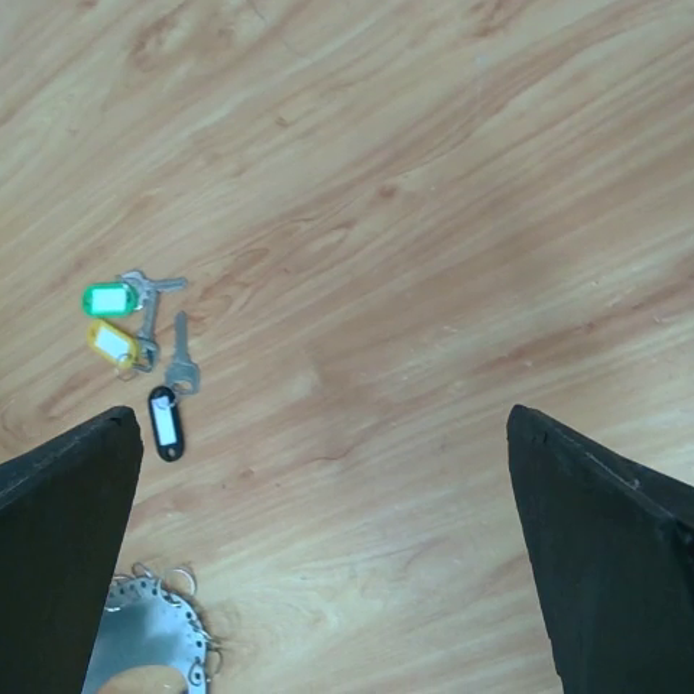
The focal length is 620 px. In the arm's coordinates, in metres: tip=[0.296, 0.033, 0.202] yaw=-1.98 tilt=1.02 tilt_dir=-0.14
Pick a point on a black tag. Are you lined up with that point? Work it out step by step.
Black tag: at (166, 422)
Spot straight below the gripper: (466, 406)
Gap right in the picture ≈ -0.187 m
Gap up in the picture ≈ -0.010 m
Picture right, in the arm's axes = (cos(yaw), sin(yaw)) = (cos(-1.98), sin(-1.98)) = (-0.398, -0.917)
Picture up, in the arm's axes = (-sin(yaw), cos(yaw)) = (0.917, -0.398)
Move = gap right * picture right + gap up * picture up = -0.187 * (-0.398, -0.917) + (-0.010) * (0.917, -0.398) = (0.065, 0.175) m
Target = tip + move = (0.296, 0.033) + (0.065, 0.175) = (0.361, 0.208) m
Distance to move = sqrt(0.065^2 + 0.175^2) = 0.187 m
Lined up (within 0.02 m)? 0.187 >= 0.02, so no
